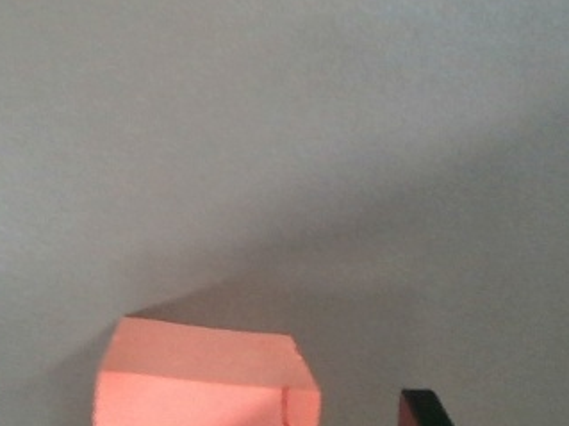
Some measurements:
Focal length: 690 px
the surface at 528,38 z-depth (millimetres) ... 253
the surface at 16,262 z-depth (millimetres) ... 241
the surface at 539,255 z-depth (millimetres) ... 261
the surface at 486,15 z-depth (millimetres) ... 250
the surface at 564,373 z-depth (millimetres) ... 267
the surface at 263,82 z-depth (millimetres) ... 244
